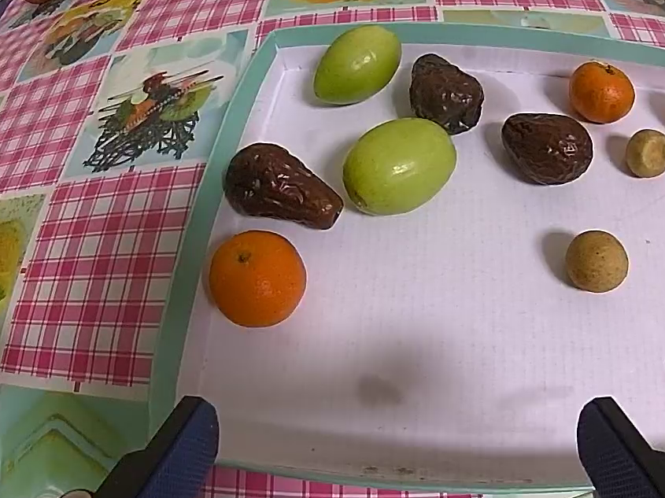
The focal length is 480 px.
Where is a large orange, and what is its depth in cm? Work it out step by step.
Pixel: (254, 271)
Edges: (208, 278), (305, 278)
Apparent size = 305 - 208 = 97 px
True size ≈ 3.9 cm
Depth = focal length * true size / apparent size = 480 * 3.9 / 97 = 19.3 cm
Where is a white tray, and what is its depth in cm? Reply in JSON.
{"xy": [437, 352], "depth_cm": 18.9}
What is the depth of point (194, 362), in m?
0.185
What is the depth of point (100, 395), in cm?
18.8
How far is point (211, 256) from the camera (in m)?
0.200
